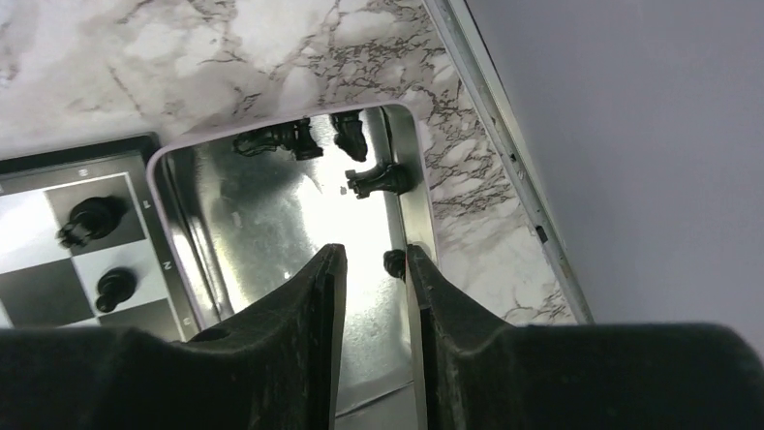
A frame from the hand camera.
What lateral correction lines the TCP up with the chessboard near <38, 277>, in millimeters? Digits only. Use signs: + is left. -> +152
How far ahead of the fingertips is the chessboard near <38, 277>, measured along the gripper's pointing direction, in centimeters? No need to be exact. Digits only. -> 1
